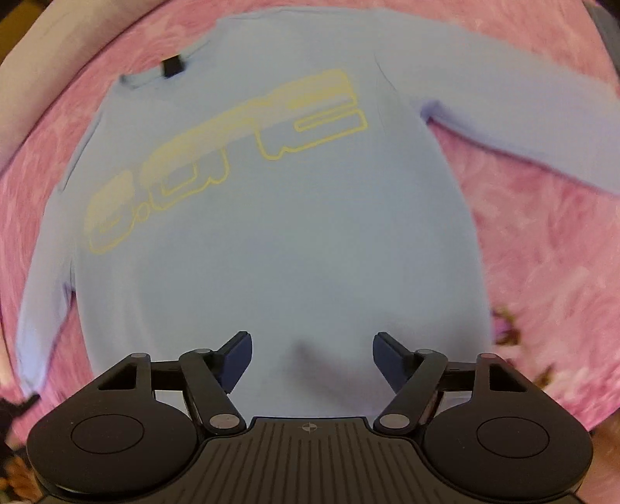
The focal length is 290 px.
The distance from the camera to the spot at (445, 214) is 23 cm.
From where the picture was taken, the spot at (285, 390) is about 25 cm away.
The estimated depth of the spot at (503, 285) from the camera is 22 cm.
